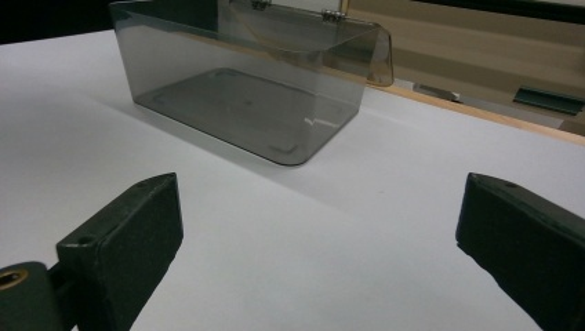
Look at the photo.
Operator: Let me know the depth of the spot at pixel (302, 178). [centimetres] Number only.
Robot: 25.0
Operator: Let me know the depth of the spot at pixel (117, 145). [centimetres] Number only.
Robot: 26.6
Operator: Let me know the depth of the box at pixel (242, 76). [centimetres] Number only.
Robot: 23.4
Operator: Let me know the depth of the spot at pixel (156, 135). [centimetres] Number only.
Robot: 28.4
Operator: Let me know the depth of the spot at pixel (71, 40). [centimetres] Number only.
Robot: 50.3
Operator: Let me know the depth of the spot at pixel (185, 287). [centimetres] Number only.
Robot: 16.3
